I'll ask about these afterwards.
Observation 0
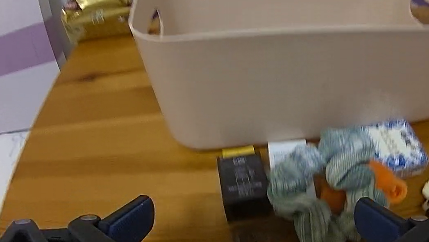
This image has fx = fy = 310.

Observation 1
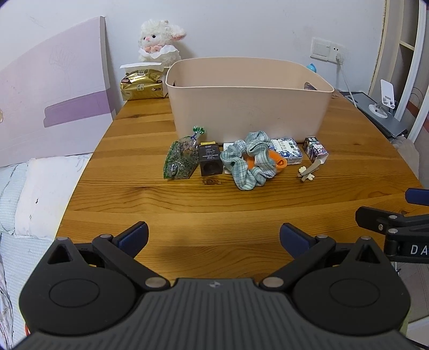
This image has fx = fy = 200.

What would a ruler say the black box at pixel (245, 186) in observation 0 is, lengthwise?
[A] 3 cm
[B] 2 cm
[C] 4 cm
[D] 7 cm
C
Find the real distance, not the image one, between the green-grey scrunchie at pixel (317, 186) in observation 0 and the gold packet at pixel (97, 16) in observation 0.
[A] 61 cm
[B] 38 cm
B
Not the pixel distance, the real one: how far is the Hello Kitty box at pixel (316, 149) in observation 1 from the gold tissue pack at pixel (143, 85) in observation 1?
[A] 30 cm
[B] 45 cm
B
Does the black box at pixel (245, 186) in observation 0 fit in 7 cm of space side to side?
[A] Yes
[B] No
A
